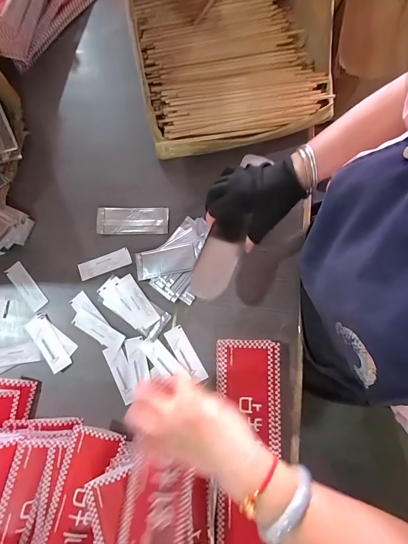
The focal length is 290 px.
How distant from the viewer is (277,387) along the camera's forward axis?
16.57 inches

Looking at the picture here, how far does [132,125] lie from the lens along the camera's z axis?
559 mm

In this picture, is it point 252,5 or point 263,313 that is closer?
point 263,313

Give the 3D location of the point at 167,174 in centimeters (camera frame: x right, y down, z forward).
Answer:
(-6.8, -17.7, 52.6)

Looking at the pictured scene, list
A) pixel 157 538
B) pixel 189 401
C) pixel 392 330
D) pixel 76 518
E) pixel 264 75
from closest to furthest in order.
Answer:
pixel 392 330
pixel 189 401
pixel 157 538
pixel 76 518
pixel 264 75

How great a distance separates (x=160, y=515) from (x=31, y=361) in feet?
0.965

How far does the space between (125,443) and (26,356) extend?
21.4 cm

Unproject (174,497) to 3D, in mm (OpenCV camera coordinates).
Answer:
(-36, 272, 344)

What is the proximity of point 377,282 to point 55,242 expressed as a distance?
483mm

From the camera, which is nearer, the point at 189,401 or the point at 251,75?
the point at 189,401

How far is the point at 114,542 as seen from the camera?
34.5cm

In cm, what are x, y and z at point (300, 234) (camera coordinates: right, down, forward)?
(16.3, -6.4, 49.5)

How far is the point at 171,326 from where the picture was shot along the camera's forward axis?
463mm

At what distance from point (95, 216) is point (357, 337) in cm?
43.4

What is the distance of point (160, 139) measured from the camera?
483mm

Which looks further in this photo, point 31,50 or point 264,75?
point 31,50

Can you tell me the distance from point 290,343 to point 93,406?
12.80 inches

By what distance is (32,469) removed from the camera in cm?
37.3

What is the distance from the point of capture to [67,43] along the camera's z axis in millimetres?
593

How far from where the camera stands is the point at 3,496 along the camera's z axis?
1.182 ft

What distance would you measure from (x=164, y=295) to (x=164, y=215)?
140 millimetres

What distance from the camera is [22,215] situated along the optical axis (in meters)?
0.500

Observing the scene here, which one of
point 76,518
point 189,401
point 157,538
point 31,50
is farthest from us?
point 31,50
